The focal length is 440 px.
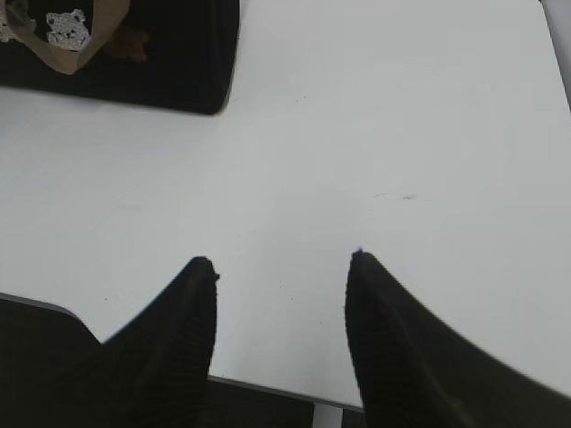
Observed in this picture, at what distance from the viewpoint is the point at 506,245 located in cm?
39.1

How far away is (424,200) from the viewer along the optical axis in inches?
16.04

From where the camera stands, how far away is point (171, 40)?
1.182ft

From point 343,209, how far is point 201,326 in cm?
30.5

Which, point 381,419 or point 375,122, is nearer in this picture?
point 381,419

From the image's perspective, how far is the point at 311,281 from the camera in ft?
1.195

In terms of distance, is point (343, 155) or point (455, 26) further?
point (455, 26)

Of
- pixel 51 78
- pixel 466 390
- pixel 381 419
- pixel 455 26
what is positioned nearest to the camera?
pixel 466 390

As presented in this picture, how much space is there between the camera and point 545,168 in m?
0.433

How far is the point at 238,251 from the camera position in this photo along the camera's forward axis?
1.218ft

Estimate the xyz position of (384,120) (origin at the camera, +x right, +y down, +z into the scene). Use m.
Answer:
(0.100, -0.095, 0.447)

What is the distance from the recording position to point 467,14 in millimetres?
534

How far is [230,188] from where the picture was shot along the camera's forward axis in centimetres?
39.7

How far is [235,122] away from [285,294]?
0.178 meters

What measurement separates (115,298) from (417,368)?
1.036 ft

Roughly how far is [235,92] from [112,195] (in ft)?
0.523

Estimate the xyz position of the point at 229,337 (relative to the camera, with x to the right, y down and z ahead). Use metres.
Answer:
(-0.042, 0.093, 0.339)

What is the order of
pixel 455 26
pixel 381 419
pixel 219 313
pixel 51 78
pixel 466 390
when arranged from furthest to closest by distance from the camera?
pixel 455 26 > pixel 51 78 > pixel 219 313 > pixel 381 419 > pixel 466 390

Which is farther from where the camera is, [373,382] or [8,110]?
[8,110]

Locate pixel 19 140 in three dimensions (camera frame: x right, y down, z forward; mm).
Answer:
(-238, -66, 402)

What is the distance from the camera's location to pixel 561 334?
358mm

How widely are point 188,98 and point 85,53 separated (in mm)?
89

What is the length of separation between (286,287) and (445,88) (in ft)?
0.920
